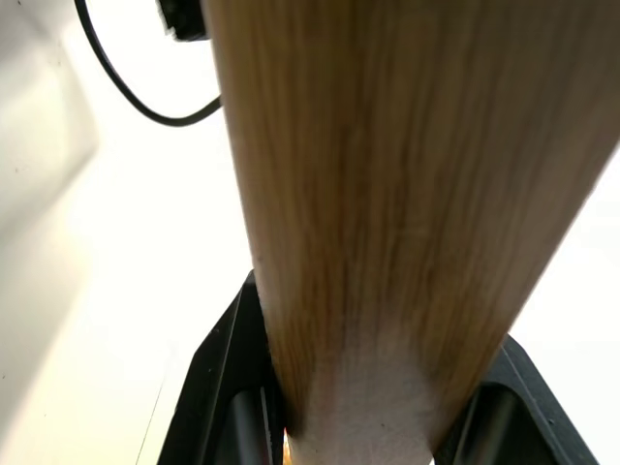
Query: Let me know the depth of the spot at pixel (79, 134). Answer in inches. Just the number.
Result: 10
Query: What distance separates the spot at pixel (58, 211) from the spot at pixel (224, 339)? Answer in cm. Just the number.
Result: 20
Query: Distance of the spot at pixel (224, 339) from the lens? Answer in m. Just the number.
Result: 0.07
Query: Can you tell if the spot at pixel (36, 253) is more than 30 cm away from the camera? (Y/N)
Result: N.
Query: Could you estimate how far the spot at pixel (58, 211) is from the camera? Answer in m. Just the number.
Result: 0.22
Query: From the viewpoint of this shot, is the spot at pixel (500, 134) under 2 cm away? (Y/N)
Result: N.
